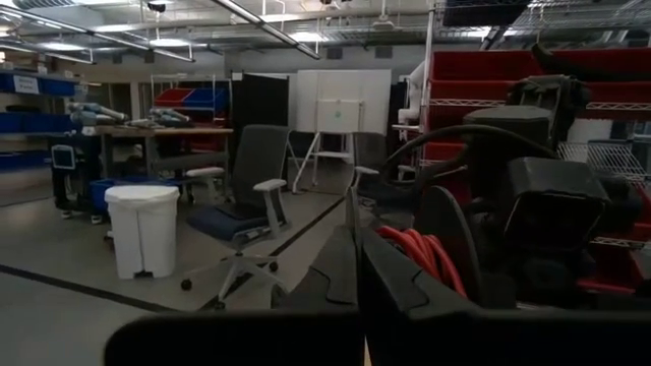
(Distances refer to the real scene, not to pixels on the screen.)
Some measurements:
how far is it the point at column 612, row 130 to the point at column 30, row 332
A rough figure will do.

Approx. 3.4 metres

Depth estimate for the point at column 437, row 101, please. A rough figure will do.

Approx. 1.7 metres

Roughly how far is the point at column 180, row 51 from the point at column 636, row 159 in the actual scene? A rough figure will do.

Approx. 6.2 metres

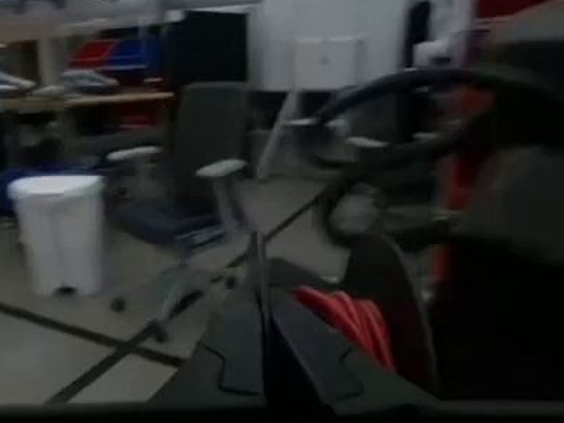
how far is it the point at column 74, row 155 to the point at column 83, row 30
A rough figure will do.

Approx. 3.0 metres

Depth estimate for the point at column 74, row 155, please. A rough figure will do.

Approx. 3.2 metres

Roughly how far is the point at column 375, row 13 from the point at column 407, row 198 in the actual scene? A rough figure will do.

Approx. 2.3 metres

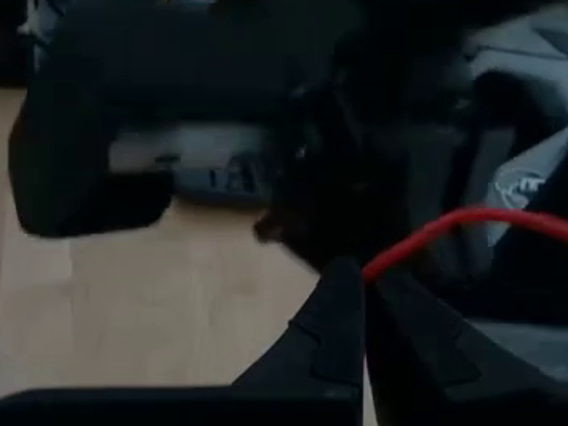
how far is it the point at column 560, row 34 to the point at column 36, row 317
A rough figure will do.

Approx. 4.4 metres

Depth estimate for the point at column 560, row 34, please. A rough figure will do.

Approx. 3.8 metres

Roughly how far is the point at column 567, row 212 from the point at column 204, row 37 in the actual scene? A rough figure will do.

Approx. 0.9 metres

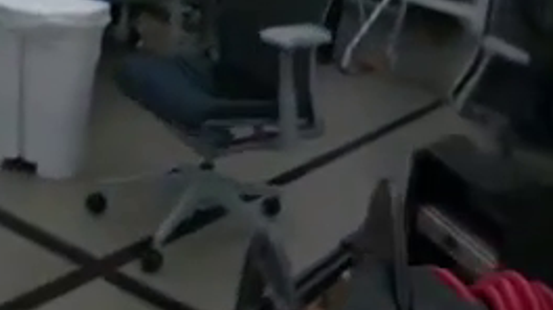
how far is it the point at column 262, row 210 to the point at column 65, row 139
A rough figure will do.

Approx. 0.7 metres

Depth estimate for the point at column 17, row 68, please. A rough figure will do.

Approx. 2.3 metres

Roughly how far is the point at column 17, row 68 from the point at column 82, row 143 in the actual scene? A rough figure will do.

Approx. 0.4 metres

